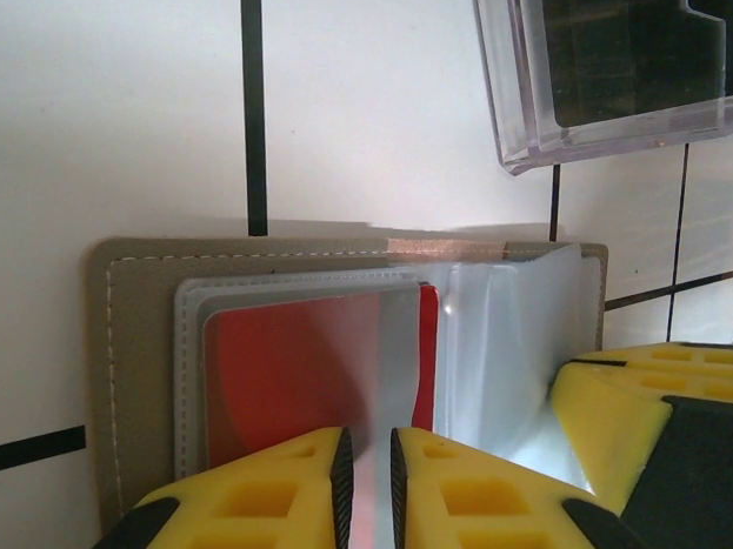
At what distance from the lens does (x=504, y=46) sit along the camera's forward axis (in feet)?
0.40

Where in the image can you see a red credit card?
(295, 370)

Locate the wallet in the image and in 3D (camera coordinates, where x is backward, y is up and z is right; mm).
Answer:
(147, 300), at (-76, -4, -36)

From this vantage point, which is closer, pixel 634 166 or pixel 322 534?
pixel 322 534

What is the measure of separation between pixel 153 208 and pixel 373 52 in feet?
0.19

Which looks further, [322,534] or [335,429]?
[335,429]

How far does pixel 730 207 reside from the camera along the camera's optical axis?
243 millimetres

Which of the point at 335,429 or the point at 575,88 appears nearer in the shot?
the point at 335,429

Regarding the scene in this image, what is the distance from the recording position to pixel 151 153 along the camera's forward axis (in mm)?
76

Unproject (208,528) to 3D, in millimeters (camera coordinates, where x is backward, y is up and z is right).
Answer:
(-57, -32, -20)

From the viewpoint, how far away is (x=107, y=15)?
70 millimetres

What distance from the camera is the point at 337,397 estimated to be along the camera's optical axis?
0.09m

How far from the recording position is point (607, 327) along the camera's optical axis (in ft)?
0.58

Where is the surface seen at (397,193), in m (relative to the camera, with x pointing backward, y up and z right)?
(-0.108, 0.019, 0.007)

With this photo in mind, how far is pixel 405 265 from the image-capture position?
111mm

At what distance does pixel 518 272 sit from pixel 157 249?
0.312 feet

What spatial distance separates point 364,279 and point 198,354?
0.04 meters

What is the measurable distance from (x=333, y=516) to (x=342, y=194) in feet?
0.20

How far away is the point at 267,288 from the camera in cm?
8.6
